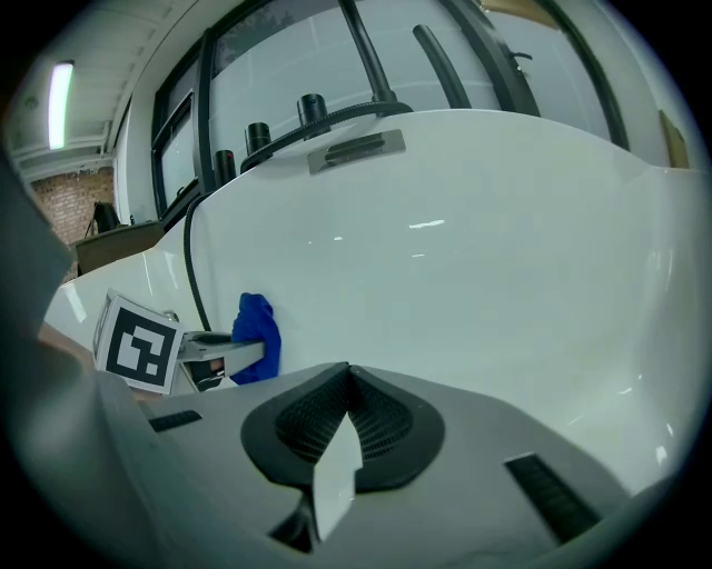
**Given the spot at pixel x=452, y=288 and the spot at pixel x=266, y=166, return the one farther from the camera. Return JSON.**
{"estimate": "spot at pixel x=266, y=166"}

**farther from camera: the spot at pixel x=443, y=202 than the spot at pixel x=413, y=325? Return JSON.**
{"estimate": false}

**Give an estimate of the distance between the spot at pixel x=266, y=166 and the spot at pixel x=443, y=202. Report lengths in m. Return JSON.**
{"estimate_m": 0.225}

